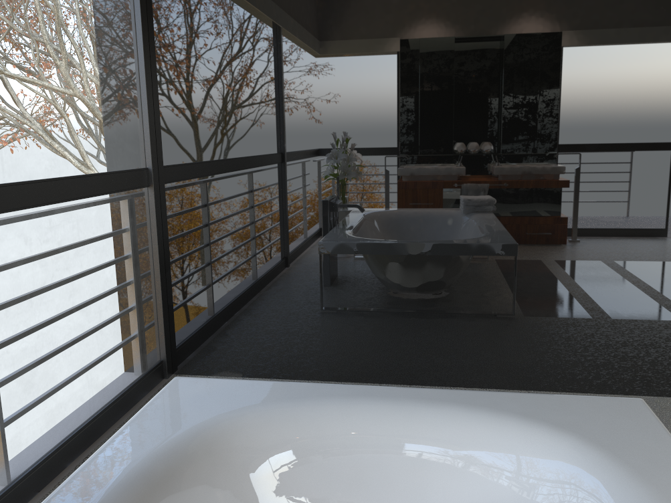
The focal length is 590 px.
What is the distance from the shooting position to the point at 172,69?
281 cm

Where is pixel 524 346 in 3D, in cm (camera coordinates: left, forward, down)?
(-89, 280, 45)

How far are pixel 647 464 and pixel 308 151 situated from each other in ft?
6.37

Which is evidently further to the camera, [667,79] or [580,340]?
[580,340]

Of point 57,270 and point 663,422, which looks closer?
point 663,422

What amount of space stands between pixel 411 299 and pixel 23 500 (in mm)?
1753

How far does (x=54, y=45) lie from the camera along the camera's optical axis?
497 inches

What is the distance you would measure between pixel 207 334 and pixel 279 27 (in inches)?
61.0

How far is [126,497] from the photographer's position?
1.22 meters

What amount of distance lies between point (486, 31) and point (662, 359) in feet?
5.51

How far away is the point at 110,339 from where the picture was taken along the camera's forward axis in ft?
13.4

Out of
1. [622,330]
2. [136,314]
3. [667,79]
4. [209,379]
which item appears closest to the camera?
[209,379]

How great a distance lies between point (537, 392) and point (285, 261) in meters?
1.35

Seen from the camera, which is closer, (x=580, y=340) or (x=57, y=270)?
(x=580, y=340)

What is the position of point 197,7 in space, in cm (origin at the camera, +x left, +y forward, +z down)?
(64, 274, -114)

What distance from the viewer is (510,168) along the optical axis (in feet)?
8.73

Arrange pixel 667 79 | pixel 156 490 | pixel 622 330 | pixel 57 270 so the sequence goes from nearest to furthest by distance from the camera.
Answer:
pixel 156 490
pixel 667 79
pixel 622 330
pixel 57 270

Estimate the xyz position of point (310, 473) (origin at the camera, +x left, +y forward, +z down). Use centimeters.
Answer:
(6, 153, 57)

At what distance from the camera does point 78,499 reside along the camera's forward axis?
1.19 m

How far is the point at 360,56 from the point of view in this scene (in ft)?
8.75

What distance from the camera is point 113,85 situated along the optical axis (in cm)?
622

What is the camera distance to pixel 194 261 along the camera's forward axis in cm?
298

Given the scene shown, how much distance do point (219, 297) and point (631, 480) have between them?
215cm
